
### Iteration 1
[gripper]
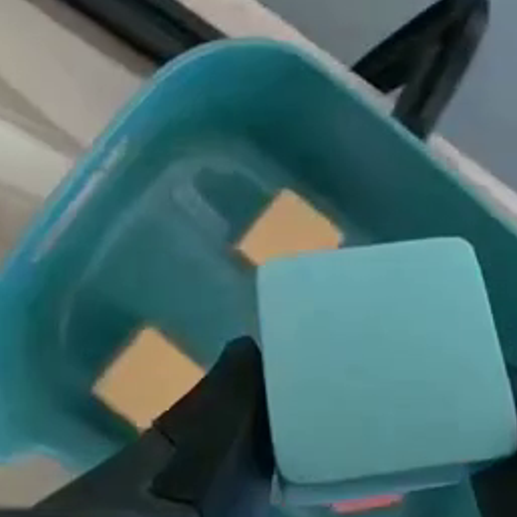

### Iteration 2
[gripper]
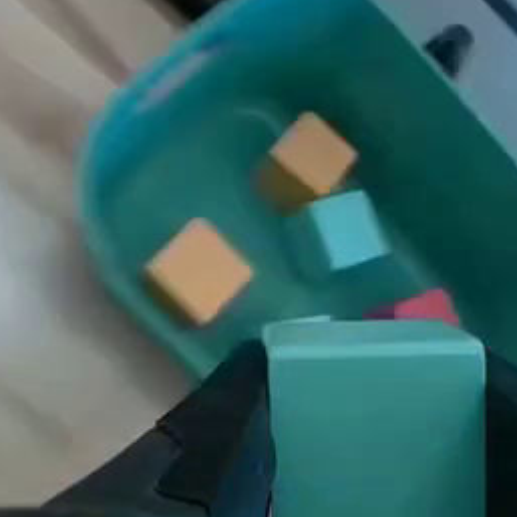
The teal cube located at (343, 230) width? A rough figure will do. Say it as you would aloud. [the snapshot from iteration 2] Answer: four centimetres
